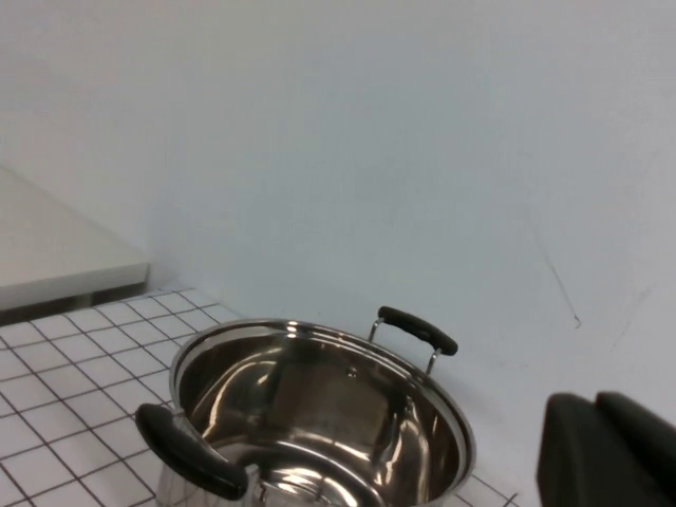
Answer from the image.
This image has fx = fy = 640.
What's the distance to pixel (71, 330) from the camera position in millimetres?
~683 mm

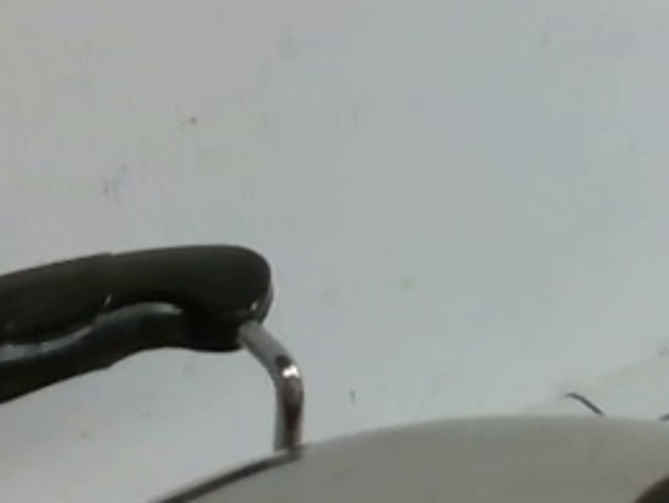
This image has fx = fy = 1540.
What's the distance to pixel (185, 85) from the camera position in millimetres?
~358 mm

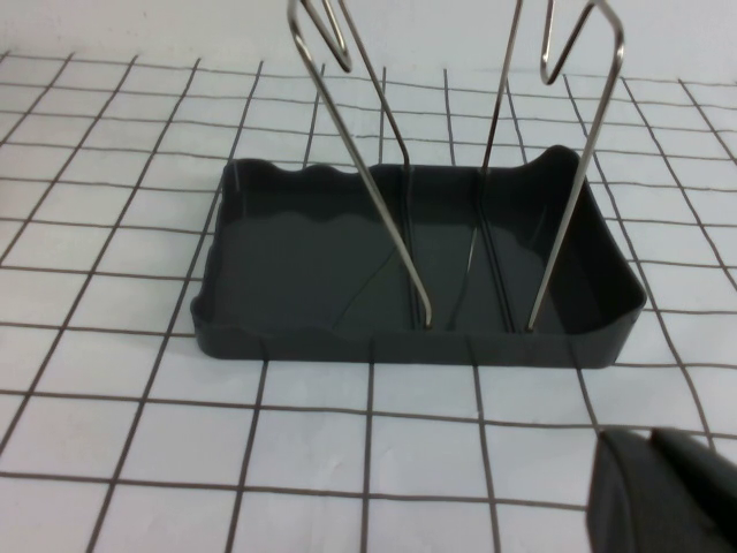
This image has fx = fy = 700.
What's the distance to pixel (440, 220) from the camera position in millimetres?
~426 mm

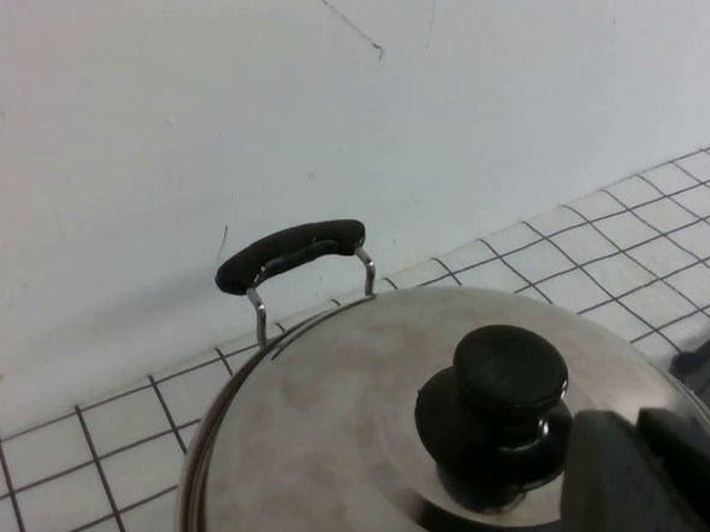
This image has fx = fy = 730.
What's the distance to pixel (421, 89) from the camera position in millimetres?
~472 mm

